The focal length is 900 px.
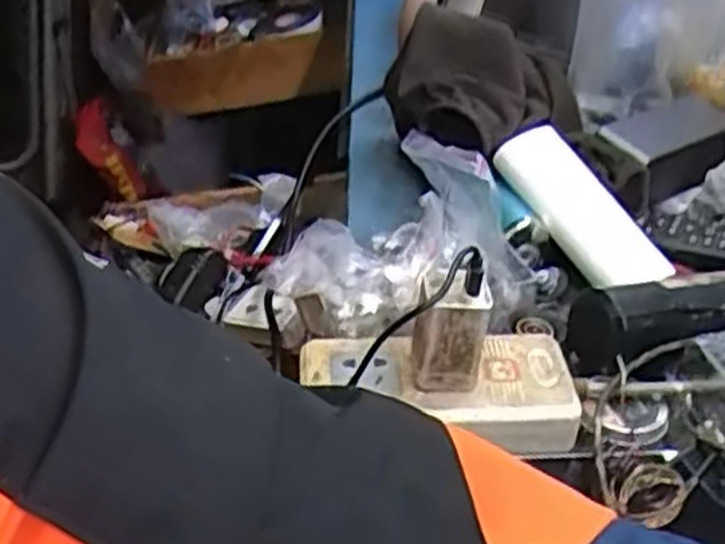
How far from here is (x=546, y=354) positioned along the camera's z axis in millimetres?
512

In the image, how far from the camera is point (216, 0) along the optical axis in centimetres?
136.4

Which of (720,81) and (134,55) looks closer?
(720,81)

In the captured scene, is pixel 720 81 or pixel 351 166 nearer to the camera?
pixel 720 81

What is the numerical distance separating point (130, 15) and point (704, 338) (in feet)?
5.020

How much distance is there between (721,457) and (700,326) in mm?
81

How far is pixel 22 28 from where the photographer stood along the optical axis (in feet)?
5.730

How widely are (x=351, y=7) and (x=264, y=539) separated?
0.891m

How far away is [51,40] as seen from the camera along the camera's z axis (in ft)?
5.781

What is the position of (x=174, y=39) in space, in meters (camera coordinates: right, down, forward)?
(-0.285, -0.354, 1.360)

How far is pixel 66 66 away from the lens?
1.782 m

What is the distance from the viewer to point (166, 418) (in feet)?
0.650

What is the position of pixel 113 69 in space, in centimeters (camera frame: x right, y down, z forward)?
(-49.9, -40.7, 178.9)

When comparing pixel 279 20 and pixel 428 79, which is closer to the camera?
pixel 428 79

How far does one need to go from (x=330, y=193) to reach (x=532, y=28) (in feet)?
1.231

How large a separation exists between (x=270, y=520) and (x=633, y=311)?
36.3 cm

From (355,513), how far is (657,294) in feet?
1.221

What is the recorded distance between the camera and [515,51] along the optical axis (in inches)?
23.58

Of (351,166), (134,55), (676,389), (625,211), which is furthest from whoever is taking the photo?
(134,55)

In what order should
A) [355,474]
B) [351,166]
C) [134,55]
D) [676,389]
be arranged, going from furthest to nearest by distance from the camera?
1. [134,55]
2. [351,166]
3. [676,389]
4. [355,474]

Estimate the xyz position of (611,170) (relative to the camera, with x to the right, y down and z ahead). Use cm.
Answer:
(16.8, -6.8, 60.8)

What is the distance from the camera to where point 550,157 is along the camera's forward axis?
1.992 feet

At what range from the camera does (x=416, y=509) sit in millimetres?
215
